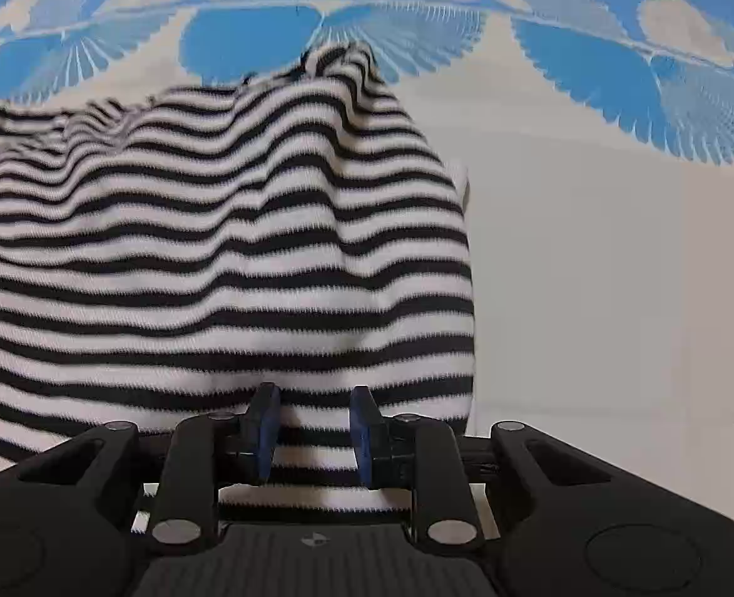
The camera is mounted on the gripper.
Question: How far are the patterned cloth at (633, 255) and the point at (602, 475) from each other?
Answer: 214 mm

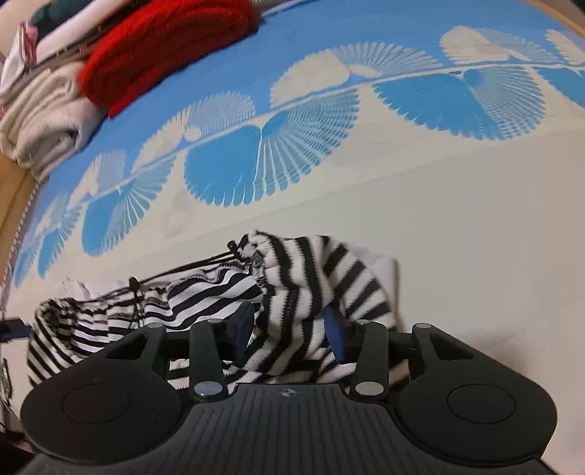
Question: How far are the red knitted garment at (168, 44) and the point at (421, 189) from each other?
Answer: 748 mm

